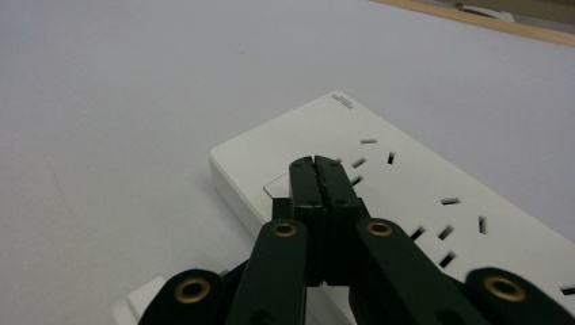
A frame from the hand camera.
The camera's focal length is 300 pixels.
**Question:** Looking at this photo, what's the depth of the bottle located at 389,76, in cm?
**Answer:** No bottle in view.

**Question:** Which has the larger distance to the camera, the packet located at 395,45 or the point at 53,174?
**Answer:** No packet visible.

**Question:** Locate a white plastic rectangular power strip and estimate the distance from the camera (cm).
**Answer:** 408,178, 12.6 cm

